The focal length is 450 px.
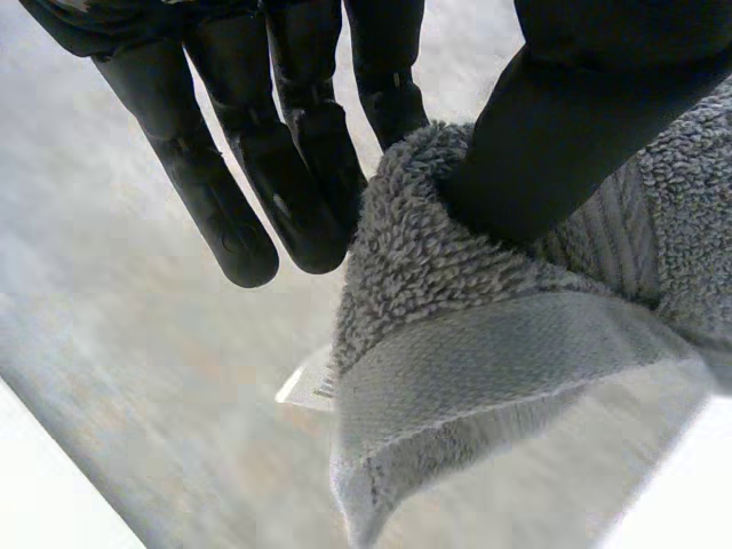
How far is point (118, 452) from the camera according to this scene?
66.5 cm

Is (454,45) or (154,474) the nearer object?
(154,474)

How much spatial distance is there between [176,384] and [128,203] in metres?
0.321

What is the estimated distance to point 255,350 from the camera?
70.9cm

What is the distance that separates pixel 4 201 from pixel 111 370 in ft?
1.138

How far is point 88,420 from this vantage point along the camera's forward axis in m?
0.677

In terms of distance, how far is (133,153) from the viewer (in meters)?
0.777

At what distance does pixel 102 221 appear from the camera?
739 millimetres

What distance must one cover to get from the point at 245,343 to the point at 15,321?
36.9 centimetres

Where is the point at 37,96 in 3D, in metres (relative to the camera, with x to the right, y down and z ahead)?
(-0.578, -0.319, 0.779)

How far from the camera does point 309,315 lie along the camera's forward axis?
72.3 cm

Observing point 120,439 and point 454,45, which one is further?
point 454,45

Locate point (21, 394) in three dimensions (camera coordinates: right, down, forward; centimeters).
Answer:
(-53.6, 17.9, 68.9)

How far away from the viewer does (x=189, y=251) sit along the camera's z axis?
2.446ft

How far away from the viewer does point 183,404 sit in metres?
0.679

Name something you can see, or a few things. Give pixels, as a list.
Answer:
- flat woven hem (493, 343)
- small white label (305, 387)

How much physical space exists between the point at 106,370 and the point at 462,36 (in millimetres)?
845
